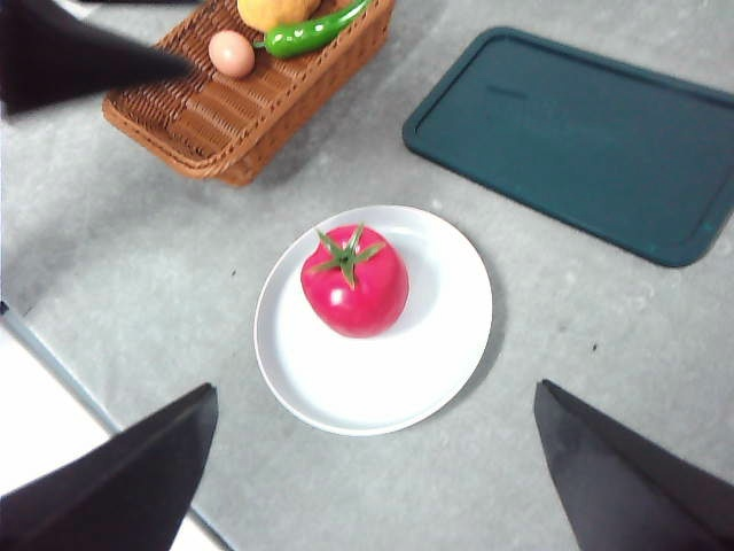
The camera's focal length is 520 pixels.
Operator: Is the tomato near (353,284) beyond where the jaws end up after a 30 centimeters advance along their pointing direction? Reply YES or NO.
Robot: NO
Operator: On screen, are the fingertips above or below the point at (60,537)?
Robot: In the picture, the fingertips are above the point at (60,537).
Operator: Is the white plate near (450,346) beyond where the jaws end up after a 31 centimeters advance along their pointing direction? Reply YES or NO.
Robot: NO
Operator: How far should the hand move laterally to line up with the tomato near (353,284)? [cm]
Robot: Close to 1.6 centimeters left.
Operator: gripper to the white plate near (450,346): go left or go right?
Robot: I'm going with right.
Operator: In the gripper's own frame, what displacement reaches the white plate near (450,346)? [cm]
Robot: Shift 5.4 centimeters right, 11.5 centimeters down and 23.1 centimeters forward.
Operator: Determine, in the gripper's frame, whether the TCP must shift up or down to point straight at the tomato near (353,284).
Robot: For pointing at the tomato near (353,284), the required vertical shift in the gripper's own frame is down.
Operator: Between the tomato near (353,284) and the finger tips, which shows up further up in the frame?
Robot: The tomato near (353,284) is further up in the frame.
